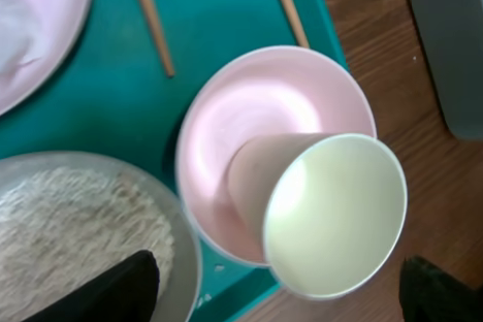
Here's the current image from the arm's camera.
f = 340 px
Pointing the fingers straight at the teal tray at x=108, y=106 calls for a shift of 3.7 in left and 0.5 in up.
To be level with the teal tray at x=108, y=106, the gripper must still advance 4.2 in.
